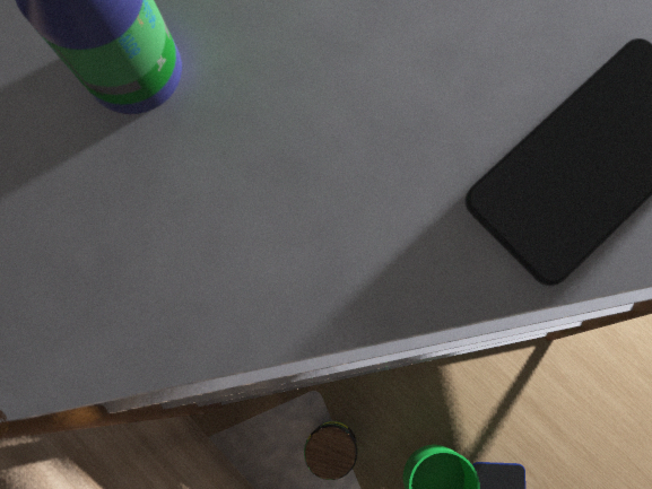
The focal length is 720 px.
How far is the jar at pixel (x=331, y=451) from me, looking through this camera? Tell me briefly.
88 cm or so.
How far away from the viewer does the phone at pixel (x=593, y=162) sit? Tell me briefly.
About 40 cm.
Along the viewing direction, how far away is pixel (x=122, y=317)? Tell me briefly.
Close to 40 cm.
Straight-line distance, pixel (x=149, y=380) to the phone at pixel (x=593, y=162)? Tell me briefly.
Looks like 27 cm.
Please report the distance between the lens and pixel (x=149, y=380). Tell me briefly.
Estimated at 39 cm.
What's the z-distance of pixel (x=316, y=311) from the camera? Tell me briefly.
Close to 40 cm.
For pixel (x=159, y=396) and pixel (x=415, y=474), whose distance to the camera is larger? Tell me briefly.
I think pixel (x=415, y=474).
